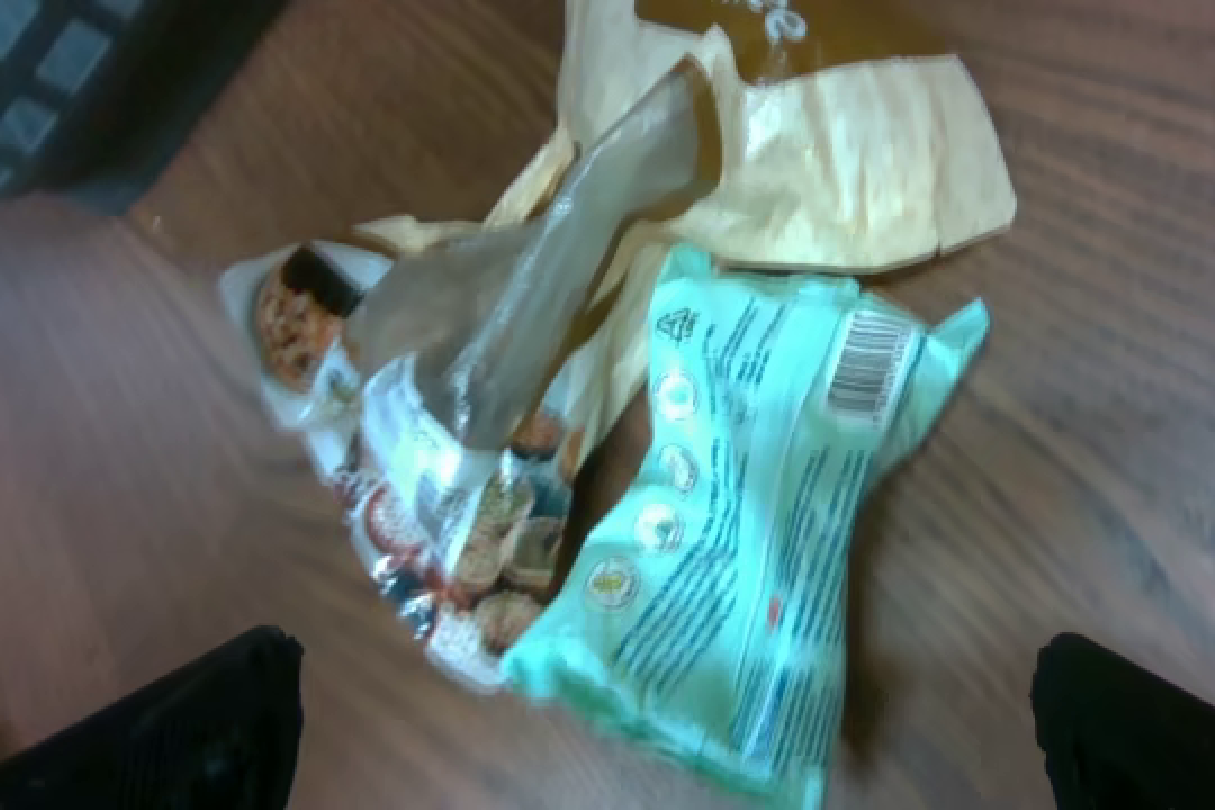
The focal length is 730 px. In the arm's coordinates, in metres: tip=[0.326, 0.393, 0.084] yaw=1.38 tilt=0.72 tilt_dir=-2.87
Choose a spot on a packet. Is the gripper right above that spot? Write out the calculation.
Packet: pixel (761, 518)
Going straight down, the gripper lands at: (788, 629)
Error right in the picture: about -0.005 m
Error up in the picture: about 0.022 m
Picture right, in the arm's axes = (cos(yaw), sin(yaw)) = (cos(1.38), sin(1.38)) = (0.190, 0.982)
Picture up, in the arm's axes = (-sin(yaw), cos(yaw)) = (-0.982, 0.190)
Move = error right * picture right + error up * picture up = -0.005 * (0.190, 0.982) + 0.022 * (-0.982, 0.190) = (-0.023, -0.001) m
New position = tip + move = (0.326, 0.393) + (-0.023, -0.001) = (0.303, 0.392) m
Distance to move = sqrt((-0.023)^2 + (-0.001)^2) = 0.023 m
Lined up (within 0.02 m)? 0.023 >= 0.02, so no
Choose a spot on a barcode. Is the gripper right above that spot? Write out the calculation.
Barcode: pixel (871, 358)
Going straight down, the gripper lands at: (788, 629)
Error right in the picture: about 0.018 m
Error up in the picture: about 0.056 m
Picture right, in the arm's axes = (cos(yaw), sin(yaw)) = (cos(1.38), sin(1.38)) = (0.190, 0.982)
Picture up, in the arm's axes = (-sin(yaw), cos(yaw)) = (-0.982, 0.190)
Move = error right * picture right + error up * picture up = 0.018 * (0.190, 0.982) + 0.056 * (-0.982, 0.190) = (-0.052, 0.028) m
New position = tip + move = (0.326, 0.393) + (-0.052, 0.028) = (0.274, 0.421) m
Distance to move = sqrt((-0.052)^2 + 0.028^2) = 0.059 m
Lined up (within 0.02 m)? 0.059 >= 0.02, so no
